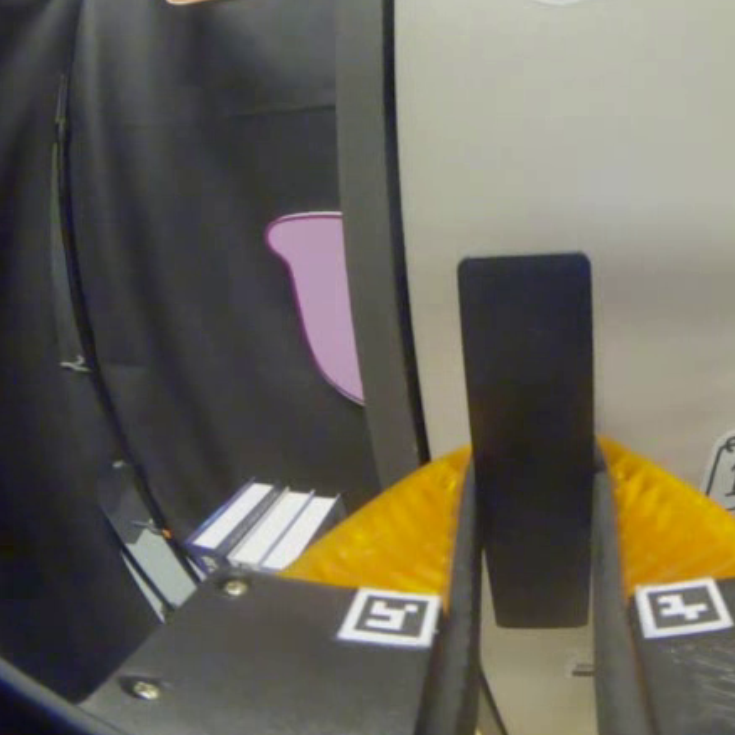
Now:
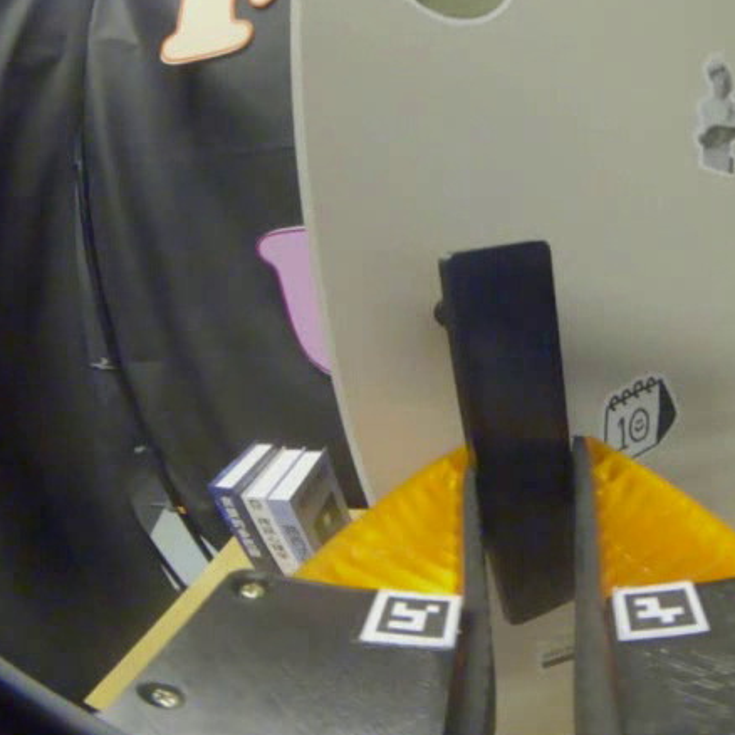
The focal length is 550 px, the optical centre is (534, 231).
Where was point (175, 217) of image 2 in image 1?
[169, 190]
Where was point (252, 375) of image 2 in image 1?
[255, 389]
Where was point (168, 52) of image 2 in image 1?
out of view
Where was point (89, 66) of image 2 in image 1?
[85, 9]
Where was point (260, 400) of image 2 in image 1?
[265, 421]
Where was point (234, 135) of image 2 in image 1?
[246, 92]
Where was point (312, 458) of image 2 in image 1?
[324, 506]
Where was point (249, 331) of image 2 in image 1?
[252, 336]
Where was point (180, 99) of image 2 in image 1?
[185, 48]
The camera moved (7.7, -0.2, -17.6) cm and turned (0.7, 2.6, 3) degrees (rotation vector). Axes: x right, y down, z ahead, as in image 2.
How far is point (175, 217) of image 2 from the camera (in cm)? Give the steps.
Same point in image 1: (169, 190)
Lens distortion: too large to triangulate
Estimated depth: about 76.7 cm
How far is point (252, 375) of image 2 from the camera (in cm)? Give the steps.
Same point in image 1: (255, 389)
Lens distortion: too large to triangulate
Estimated depth: about 78.2 cm
